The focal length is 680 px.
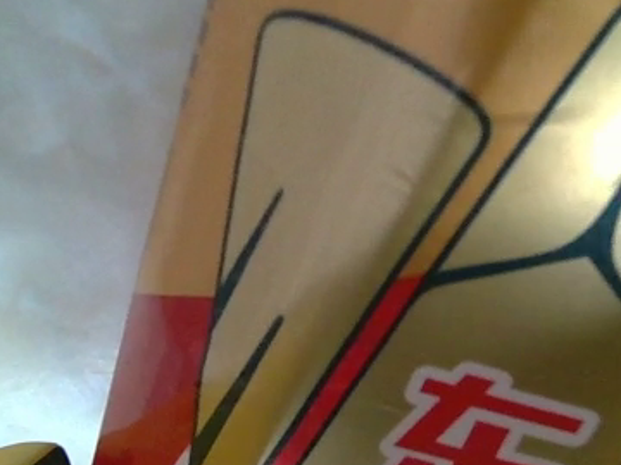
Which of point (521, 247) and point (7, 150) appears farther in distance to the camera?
point (7, 150)

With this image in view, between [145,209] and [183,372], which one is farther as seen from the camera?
[145,209]

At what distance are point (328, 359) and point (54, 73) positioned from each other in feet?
0.239

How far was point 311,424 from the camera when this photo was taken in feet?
0.222

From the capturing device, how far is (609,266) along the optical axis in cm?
5.9

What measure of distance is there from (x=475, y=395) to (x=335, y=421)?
0.014 m

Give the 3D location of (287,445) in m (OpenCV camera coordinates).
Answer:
(-0.002, 0.022, 0.069)

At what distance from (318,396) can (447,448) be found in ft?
0.046

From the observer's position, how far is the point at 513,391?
6.4cm

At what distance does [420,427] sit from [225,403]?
20 millimetres

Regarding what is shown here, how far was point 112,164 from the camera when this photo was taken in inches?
4.62

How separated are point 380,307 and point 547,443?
0.075 feet

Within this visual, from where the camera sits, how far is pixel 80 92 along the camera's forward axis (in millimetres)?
112

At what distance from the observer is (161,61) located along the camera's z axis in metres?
0.109

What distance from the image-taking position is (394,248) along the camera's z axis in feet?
0.196

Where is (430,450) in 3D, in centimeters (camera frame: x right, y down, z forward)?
(1.2, 2.2, 6.7)

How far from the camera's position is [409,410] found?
66 millimetres

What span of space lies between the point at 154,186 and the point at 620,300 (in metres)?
0.082

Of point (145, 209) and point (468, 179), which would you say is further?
point (145, 209)

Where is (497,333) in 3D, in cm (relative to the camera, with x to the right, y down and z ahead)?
(1.7, 0.9, 6.1)

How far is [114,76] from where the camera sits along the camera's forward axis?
11.0cm
